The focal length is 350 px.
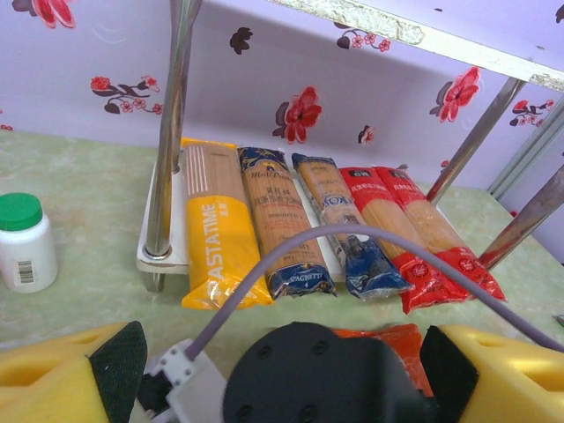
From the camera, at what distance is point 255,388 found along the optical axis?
0.140m

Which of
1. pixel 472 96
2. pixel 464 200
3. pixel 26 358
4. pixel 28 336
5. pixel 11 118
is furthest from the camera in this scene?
pixel 464 200

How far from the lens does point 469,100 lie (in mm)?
721

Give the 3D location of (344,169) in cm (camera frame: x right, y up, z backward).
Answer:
(10.7, 7.2, -59.6)

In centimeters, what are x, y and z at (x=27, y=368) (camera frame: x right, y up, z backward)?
(-5.2, -3.2, -7.1)

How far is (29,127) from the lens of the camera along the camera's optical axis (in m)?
0.568

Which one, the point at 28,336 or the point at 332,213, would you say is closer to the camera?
the point at 28,336

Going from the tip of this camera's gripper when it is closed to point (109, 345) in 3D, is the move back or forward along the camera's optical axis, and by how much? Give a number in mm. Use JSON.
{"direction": "back", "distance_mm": 19}

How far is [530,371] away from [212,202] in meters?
0.376

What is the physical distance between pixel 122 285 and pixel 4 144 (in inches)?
12.96

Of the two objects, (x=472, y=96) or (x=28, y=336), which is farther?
(x=472, y=96)

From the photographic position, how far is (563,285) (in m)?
0.680

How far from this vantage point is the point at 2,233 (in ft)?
1.035

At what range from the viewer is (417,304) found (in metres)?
0.410

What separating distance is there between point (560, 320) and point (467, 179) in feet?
1.313

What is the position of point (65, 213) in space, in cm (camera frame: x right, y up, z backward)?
(-29.3, -0.3, -46.5)

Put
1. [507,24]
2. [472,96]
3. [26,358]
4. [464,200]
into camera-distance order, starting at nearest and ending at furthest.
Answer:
[26,358] < [507,24] < [472,96] < [464,200]

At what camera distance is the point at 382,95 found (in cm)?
67.0

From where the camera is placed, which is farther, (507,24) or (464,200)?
(464,200)

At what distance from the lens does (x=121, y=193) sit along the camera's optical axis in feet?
1.721

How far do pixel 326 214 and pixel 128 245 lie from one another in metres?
0.271

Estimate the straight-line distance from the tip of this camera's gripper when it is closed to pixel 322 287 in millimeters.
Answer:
304

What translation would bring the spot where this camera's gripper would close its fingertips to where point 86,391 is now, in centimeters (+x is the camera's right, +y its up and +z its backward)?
(-4.0, -0.6, 2.7)

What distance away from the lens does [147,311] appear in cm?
39.4

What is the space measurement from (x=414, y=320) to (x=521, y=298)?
0.259 meters

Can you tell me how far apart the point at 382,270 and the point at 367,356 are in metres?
0.288

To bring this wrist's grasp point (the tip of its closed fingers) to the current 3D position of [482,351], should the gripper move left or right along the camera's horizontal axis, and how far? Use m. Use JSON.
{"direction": "right", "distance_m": 0.041}
